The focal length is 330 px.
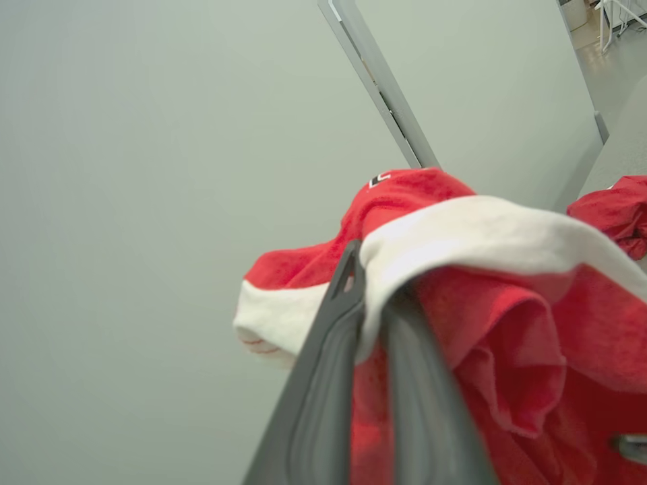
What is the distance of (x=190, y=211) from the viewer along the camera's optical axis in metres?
0.498

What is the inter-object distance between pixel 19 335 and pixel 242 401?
0.296 meters

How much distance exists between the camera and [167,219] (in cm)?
48.4

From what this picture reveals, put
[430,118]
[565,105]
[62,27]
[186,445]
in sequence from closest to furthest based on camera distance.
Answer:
1. [62,27]
2. [186,445]
3. [430,118]
4. [565,105]

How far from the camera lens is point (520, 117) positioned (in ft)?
3.012

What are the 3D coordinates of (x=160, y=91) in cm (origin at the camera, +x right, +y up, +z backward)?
(-23.0, 21.4, -47.6)

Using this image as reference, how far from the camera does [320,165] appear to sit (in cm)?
60.6

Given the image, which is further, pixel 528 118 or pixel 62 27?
pixel 528 118

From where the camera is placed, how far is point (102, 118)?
44.4 centimetres

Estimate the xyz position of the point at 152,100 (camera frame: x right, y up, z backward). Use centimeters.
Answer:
(-23.8, 19.9, -47.3)

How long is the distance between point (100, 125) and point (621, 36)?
14.888 feet

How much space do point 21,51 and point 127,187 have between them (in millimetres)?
197

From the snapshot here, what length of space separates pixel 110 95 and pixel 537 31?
1243 millimetres

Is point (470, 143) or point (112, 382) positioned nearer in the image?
point (112, 382)

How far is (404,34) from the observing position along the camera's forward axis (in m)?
0.706

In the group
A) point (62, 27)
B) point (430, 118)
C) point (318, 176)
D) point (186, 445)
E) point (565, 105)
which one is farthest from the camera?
point (565, 105)

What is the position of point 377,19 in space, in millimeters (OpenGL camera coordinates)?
(115, 481, -671)

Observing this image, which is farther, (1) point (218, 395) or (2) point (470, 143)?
(2) point (470, 143)

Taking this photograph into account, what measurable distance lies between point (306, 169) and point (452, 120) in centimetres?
43.2

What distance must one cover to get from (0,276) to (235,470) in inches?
16.17

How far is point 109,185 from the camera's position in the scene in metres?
0.449

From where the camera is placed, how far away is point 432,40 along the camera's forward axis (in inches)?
29.39

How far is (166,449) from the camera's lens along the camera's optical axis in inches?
18.83
